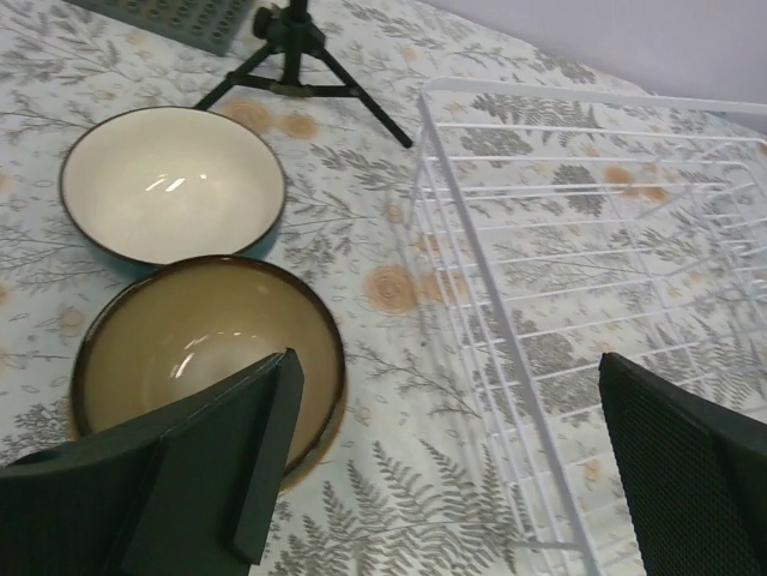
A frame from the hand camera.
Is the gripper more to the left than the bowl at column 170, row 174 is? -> No
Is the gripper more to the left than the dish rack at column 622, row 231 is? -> Yes
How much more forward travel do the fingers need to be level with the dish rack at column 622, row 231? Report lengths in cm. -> The forward offset of the dish rack at column 622, row 231 from the gripper's fingertips along the gripper's axis is 28.0 cm.
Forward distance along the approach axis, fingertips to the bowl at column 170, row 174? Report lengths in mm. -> Only counting the approach direction, the bowl at column 170, row 174 is forward of the fingertip plane by 181 mm.
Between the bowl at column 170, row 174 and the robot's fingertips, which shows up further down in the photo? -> The robot's fingertips are further down in the photo.
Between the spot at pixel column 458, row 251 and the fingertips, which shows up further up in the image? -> The spot at pixel column 458, row 251 is further up in the image.
